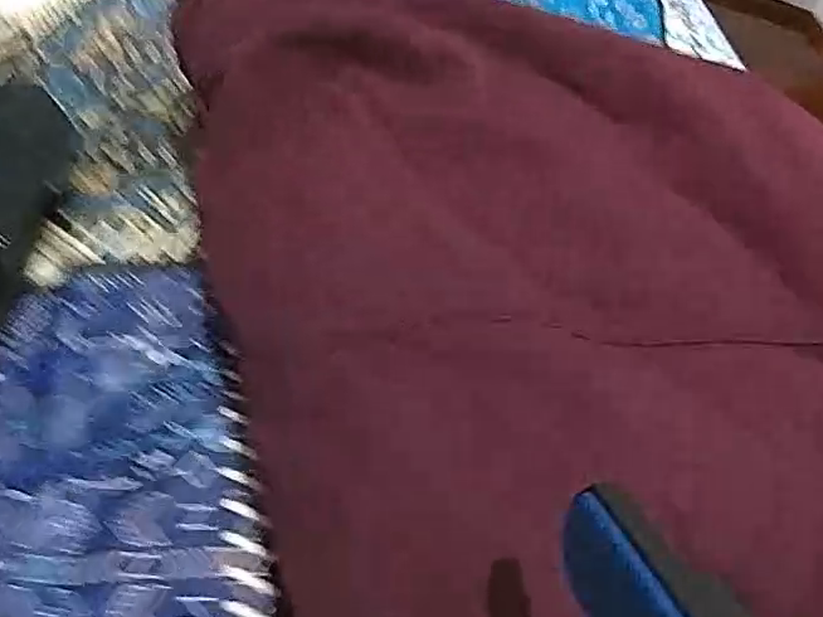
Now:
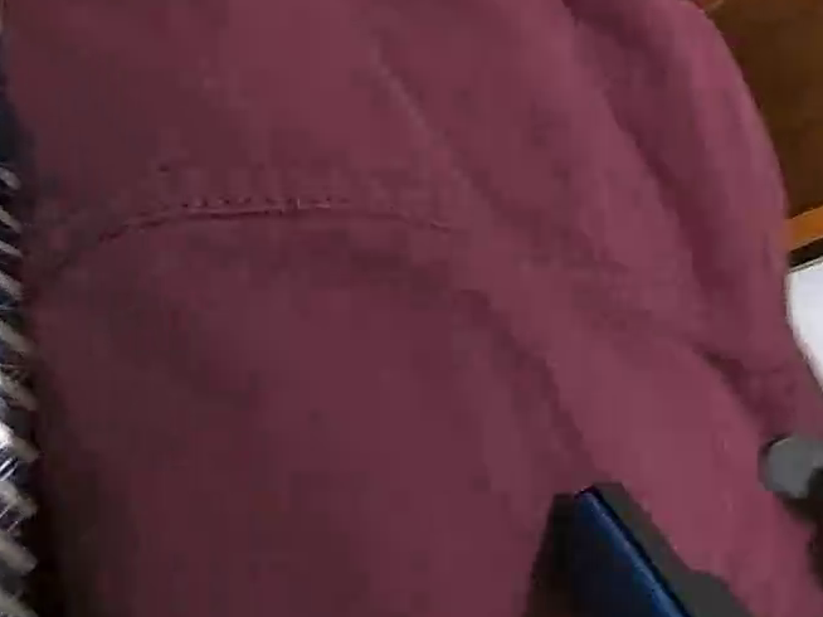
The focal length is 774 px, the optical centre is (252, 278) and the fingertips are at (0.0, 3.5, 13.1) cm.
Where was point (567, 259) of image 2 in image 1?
[621, 311]
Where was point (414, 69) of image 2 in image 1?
[478, 213]
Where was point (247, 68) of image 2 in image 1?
[350, 255]
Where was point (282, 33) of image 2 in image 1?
[369, 226]
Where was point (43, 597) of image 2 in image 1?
[286, 613]
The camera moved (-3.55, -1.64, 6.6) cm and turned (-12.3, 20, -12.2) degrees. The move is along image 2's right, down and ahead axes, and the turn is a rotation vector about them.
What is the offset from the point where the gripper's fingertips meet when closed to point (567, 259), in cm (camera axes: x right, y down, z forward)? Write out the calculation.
Match in image 1: (621, 311)
Lens distortion: noticeable, but triangulation still works here
Without the rotation = (621, 311) rotated by (12.3, -20, 12.2) degrees = (332, 191)
Parallax in x = 332 − 567 = -235 px
Pixels from centre = 332 − 252 = 80 px
Depth = (focal length × move right − pixels from centre × move ahead) / parallax = (774 × (-3.55) − 80 × 6.6) / (-235) = (-2747.7 − 528) / (-235) = -3275.7 / (-235) = 13.9 cm
Right of the camera ≈ 6.0 cm
Down from the camera ≈ -0.4 cm
From the fingertips = (right, down, depth) − fingertips = (6.0, -0.4, 13.9) − (0.0, 3.5, 13.1) = (6.0, -3.9, 0.8) cm
Between the fingers? no
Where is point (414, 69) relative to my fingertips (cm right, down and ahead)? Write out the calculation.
Match in image 1: (478, 213)
Lens distortion: small
Without the rotation = (478, 213) rotated by (12.3, -20, 12.2) degrees = (232, 67)
Parallax in x = 232 − 414 = -182 px
Pixels from centre = 232 − 252 = -20 px
Depth = (focal length × move right − pixels from centre × move ahead) / parallax = (774 × (-3.55) − (-20) × 6.6) / (-182) = (-2747.7 − (-132)) / (-182) = -2615.7 / (-182) = 14.4 cm
Right of the camera = (x − centre x) × depth / focal length = (414 − 252) × 14.4 / 774 = 3.0 cm
Down from the camera = (y − centre y) × depth / focal length = (69 − 278) × 14.4 / 774 = -3.9 cm
From the fingertips = (right, down, depth) − fingertips = (3.0, -3.9, 14.4) − (0.0, 3.5, 13.1) = (3.0, -7.4, 1.3) cm
Between the fingers? no
